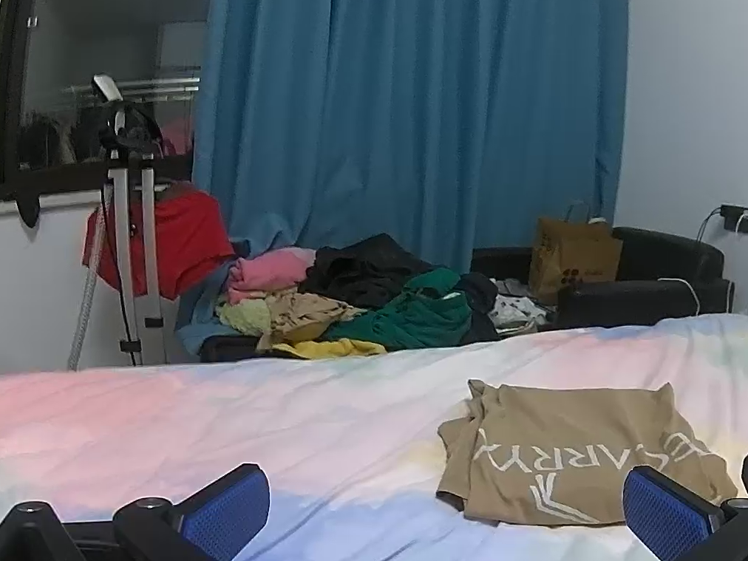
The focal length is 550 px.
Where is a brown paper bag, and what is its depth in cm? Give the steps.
Pixel: (572, 254)
Opposite edges: (531, 259), (617, 266)
Span in pixels = sqrt((617 - 531)**2 + (266 - 259)**2) = 86 px
Real span ~ 30.1 cm
Distance from the camera = focal length * real span / span in pixels = 550 * 30.1 / 86 = 192.5 cm
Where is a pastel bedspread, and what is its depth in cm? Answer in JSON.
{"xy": [358, 538], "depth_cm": 42.2}
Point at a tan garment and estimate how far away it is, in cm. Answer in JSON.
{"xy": [543, 457], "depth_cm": 50.6}
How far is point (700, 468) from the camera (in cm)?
46.1
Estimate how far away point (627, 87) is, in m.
2.010
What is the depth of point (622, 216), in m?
2.150
